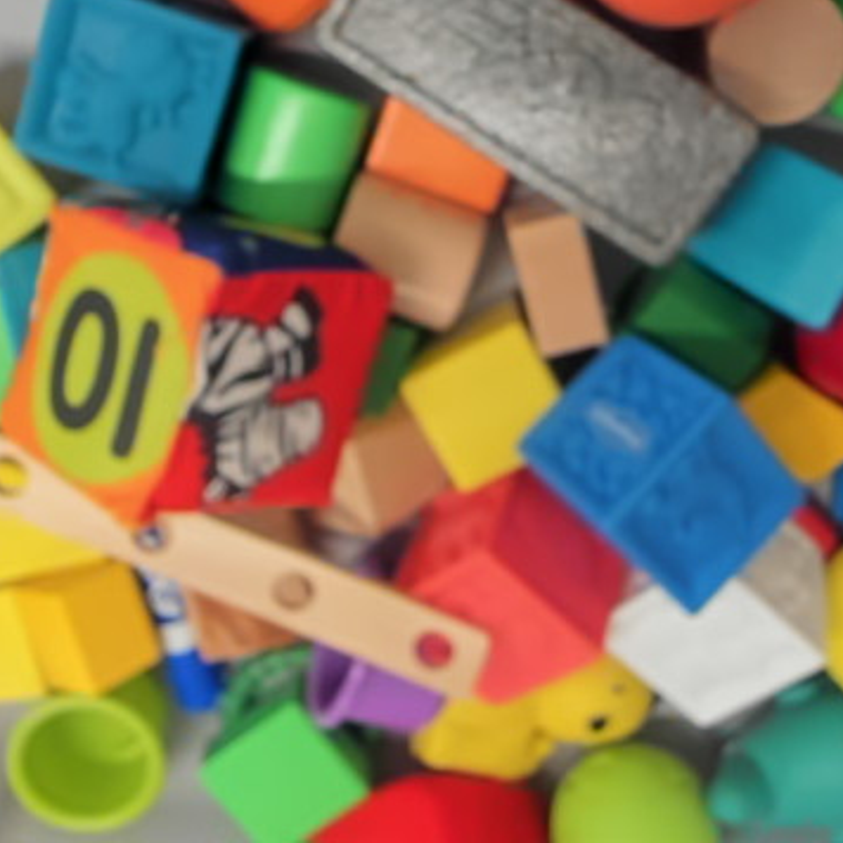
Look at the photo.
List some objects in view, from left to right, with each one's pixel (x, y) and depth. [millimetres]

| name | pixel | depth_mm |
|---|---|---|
| green plastic cup | [76, 763] | 457 |
| yellow square block | [91, 628] | 419 |
| yellow square block | [479, 389] | 390 |
| blue block | [661, 460] | 347 |

